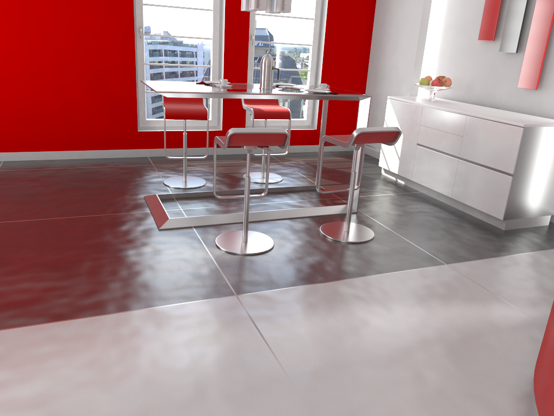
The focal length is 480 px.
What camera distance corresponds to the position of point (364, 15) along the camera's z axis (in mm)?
6112

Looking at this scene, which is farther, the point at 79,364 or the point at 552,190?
the point at 552,190

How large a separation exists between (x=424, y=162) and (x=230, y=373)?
11.1 feet

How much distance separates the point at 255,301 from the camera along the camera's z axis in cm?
265

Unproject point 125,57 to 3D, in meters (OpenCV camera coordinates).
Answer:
(-1.64, -1.64, 5.21)

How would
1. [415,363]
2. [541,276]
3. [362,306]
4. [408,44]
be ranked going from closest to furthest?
[415,363], [362,306], [541,276], [408,44]

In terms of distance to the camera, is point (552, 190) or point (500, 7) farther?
point (500, 7)

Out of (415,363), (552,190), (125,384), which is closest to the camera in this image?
(125,384)

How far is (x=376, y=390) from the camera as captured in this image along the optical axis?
202 cm

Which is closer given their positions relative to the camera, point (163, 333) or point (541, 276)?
point (163, 333)

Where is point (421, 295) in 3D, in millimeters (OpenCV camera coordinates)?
(851, 516, 2832)

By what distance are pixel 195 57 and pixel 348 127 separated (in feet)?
7.37

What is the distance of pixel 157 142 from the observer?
18.5ft

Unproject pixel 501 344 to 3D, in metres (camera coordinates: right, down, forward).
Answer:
(1.12, 0.68, 2.40)

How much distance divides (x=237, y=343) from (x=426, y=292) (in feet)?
4.09

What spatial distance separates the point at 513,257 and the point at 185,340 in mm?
2459

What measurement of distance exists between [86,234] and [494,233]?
3150 mm

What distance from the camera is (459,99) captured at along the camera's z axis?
17.1 feet

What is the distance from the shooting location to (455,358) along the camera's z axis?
7.43ft

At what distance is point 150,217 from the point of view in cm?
377

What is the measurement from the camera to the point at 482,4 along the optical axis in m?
4.82

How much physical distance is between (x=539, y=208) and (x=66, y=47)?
4786mm

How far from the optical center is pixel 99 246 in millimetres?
3209
